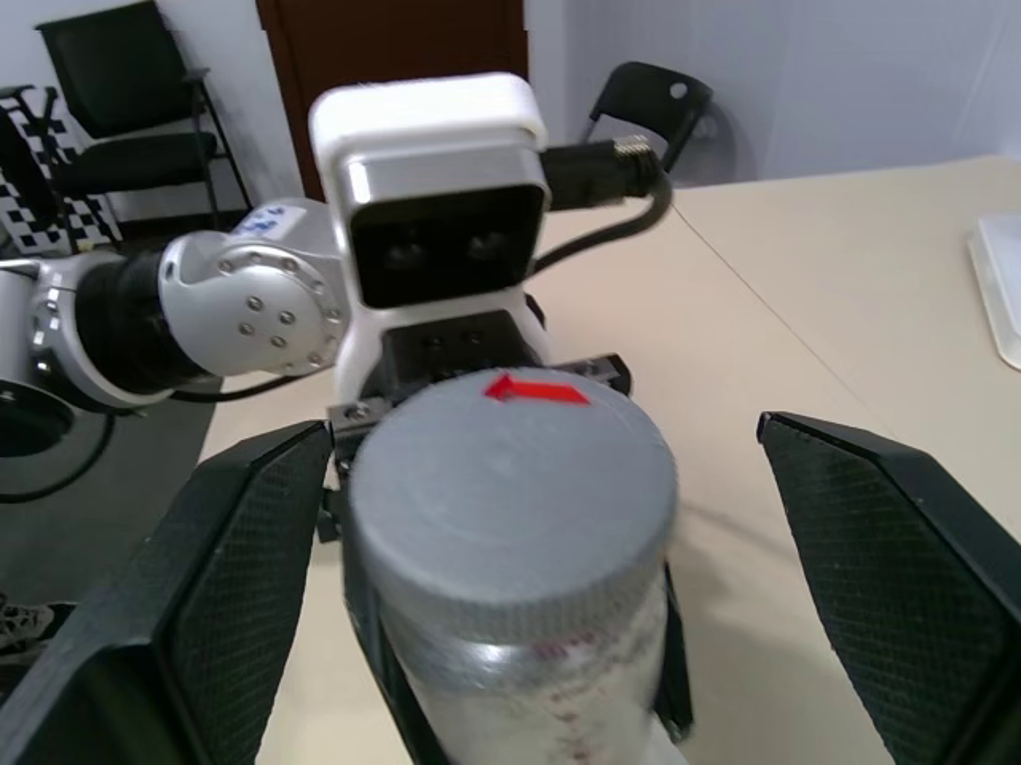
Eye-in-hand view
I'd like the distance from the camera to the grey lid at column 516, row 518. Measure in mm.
approximately 79 mm
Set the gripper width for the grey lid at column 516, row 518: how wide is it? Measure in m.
approximately 0.043 m
